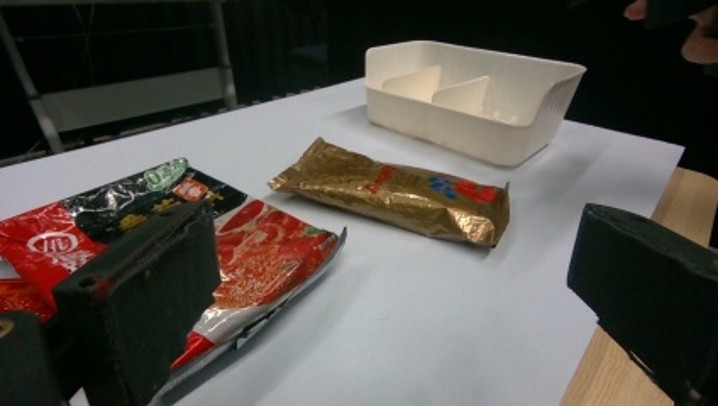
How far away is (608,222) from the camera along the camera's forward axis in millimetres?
81

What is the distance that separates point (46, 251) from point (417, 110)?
360mm

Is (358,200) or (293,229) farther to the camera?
(358,200)

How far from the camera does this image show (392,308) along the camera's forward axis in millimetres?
230

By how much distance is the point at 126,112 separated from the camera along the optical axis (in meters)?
1.59

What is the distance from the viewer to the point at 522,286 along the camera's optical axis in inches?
9.82

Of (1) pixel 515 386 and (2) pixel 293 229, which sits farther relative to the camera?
(2) pixel 293 229

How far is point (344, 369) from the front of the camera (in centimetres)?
19.4

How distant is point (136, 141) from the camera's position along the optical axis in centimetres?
43.5

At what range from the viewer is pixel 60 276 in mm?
208

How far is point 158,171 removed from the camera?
0.31 metres

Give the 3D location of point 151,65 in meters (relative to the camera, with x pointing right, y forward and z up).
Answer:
(-0.978, 1.718, 0.653)

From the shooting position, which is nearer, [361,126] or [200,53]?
[361,126]

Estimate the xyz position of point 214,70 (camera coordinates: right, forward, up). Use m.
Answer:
(-0.700, 1.767, 0.645)

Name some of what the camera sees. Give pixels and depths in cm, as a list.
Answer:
- tray (474, 127): 38.8 cm
- red packet (254, 254): 21.1 cm

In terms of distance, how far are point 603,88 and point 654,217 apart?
391mm

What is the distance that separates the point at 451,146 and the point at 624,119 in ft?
1.30

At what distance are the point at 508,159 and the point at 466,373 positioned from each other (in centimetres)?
25.6
